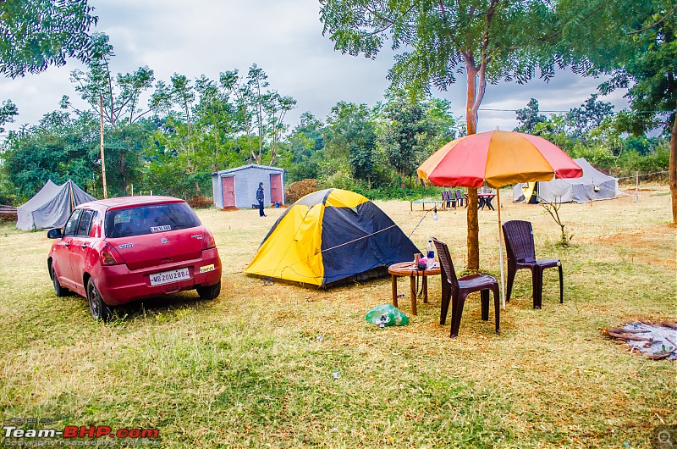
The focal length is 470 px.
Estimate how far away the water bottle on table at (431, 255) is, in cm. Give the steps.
Opposite edges: (429, 238), (431, 268)
Real size ≈ 38.4 cm
Size in pixels = √((431 - 429)² + (268 - 238)²) = 30 px
Depth = focal length · real size / size in pixels = 470 · 38.4 / 30 = 601.6 cm
